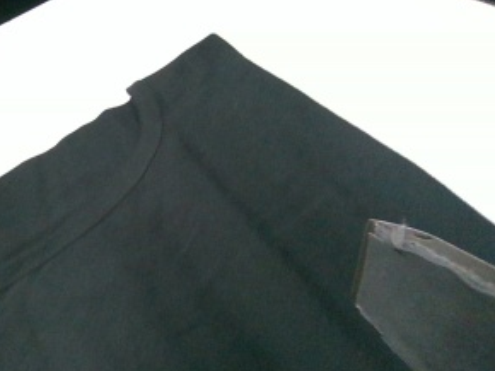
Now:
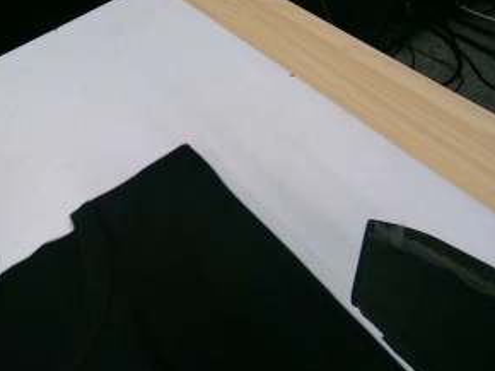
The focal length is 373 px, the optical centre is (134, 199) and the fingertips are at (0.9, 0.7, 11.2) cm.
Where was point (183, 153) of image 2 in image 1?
[212, 42]
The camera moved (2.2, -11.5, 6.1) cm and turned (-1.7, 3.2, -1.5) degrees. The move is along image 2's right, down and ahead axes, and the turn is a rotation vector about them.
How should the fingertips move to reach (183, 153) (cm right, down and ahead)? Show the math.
Match in image 1: (212, 42)
Lens distortion: small
Without the rotation = (212, 42) rotated by (1.7, -3.2, 1.5) degrees = (196, 32)
Disparity in y = 32 - 153 = -121 px
Pixels from centre = 32 - 199 = -167 px
Depth = (focal length * move down - pixels from centre * move ahead) / disparity = (373 * (-11.5) - (-167) * 6.1) / (-121) = (-4289.5 - (-1018.7)) / (-121) = -3270.8 / (-121) = 27.0 cm
Right of the camera = (x - centre x) * depth / focal length = (183 - 134) * 27.0 / 373 = 3.5 cm
Down from the camera = (y - centre y) * depth / focal length = (153 - 199) * 27.0 / 373 = -3.3 cm
Offset = (right, down, depth) - fingertips = (3.5, -3.3, 27.0) - (0.9, 0.7, 11.2) = (2.6, -4.0, 15.8) cm
Would closing now pinch that exact spot? no
